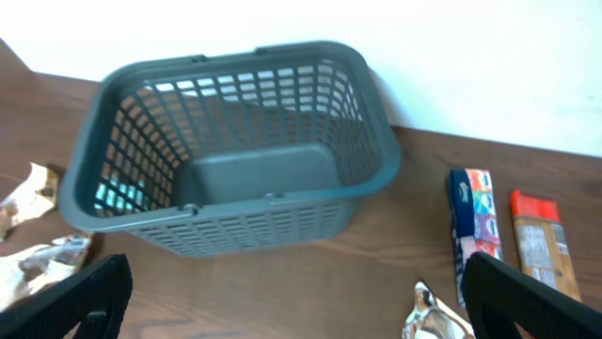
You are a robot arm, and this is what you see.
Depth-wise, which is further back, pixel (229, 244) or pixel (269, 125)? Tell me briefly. Out of pixel (229, 244) and pixel (269, 125), the one further from the camera is pixel (269, 125).
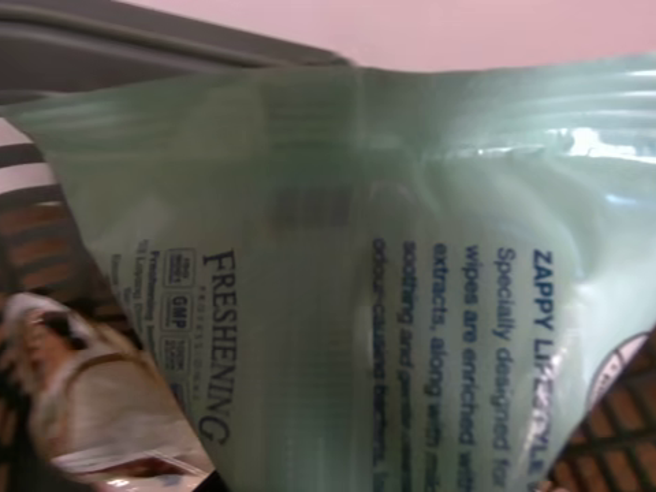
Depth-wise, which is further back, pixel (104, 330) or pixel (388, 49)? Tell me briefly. Out of pixel (104, 330) and pixel (388, 49), the one further from the camera is pixel (388, 49).
